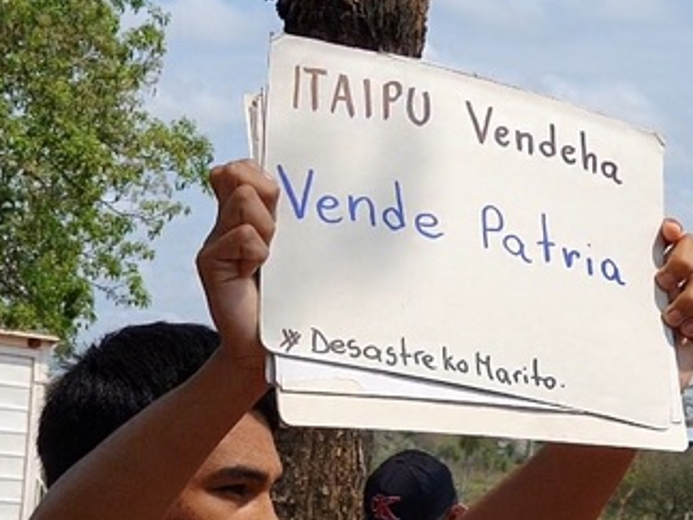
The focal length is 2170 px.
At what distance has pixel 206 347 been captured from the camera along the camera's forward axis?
8.43 feet

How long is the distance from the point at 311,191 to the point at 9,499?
14423 millimetres

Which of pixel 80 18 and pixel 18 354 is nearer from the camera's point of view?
pixel 18 354

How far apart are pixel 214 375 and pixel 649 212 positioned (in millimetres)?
590

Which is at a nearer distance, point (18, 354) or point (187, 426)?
point (187, 426)

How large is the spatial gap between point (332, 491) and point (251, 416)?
284cm

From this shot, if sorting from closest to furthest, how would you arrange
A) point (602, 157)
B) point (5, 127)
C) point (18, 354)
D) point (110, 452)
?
point (110, 452) → point (602, 157) → point (18, 354) → point (5, 127)

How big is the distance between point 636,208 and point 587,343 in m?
0.19

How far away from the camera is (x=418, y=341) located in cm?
208

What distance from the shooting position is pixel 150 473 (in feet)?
6.19

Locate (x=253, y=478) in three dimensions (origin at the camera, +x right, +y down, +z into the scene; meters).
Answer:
(-0.10, 0.24, 2.38)

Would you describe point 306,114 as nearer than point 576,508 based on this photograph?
Yes

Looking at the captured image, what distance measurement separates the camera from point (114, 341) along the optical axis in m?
2.59

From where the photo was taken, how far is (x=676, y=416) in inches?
88.9

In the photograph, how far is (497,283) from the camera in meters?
2.15

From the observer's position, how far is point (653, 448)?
220 cm

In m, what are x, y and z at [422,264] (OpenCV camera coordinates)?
(0.07, 0.00, 2.11)

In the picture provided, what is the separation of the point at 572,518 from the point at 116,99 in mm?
18498

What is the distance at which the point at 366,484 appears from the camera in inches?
212

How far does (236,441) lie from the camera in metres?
2.39

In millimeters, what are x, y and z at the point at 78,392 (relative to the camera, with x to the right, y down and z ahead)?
(-307, 152, 2507)

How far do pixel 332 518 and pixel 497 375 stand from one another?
3.18m

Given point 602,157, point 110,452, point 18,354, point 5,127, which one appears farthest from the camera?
point 5,127
